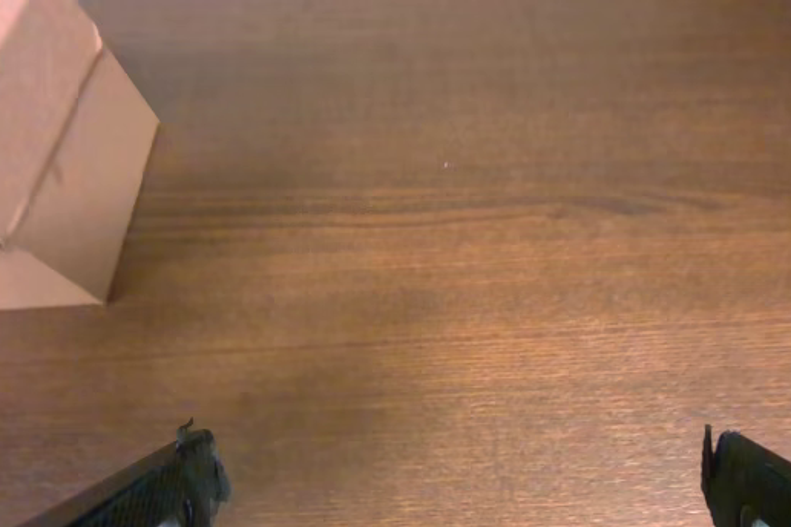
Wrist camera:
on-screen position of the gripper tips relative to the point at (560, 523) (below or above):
Above.
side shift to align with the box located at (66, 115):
Left by 19.6 centimetres.
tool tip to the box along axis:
17.8 centimetres.
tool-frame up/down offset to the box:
Up by 4.2 centimetres.
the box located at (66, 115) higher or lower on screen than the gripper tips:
Higher.
